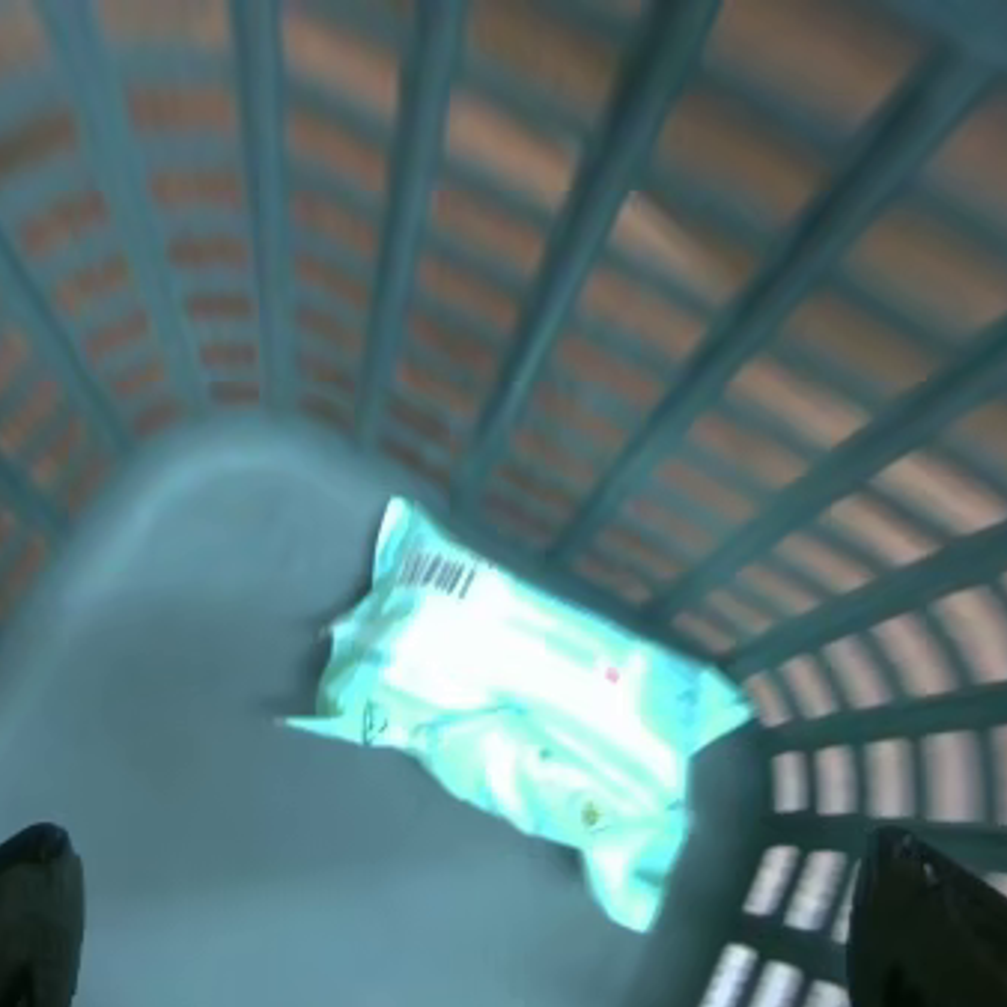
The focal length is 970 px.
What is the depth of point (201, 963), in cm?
28.1
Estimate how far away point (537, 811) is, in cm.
27.4
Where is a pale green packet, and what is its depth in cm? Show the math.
Location: (552, 713)
Opposite edges: (343, 619), (686, 806)
Span in pixels = sqrt((686 - 343)^2 + (806 - 619)^2) = 391 px
Physical span ≈ 11.1 cm
Distance = focal length * physical span / span in pixels = 970 * 11.1 / 391 = 27.5 cm
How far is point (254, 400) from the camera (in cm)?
30.3
